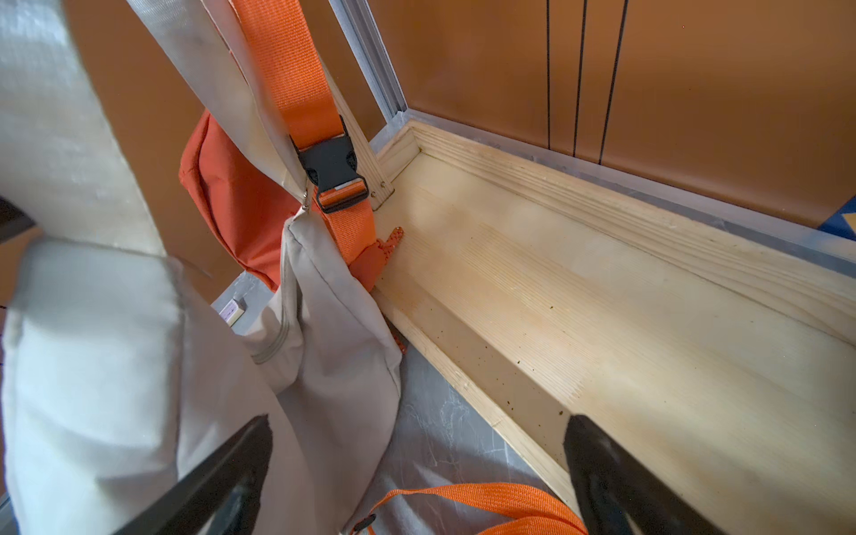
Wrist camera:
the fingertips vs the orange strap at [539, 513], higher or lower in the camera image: higher
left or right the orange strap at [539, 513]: right
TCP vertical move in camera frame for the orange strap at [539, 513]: down
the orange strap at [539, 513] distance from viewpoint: 23.5 cm
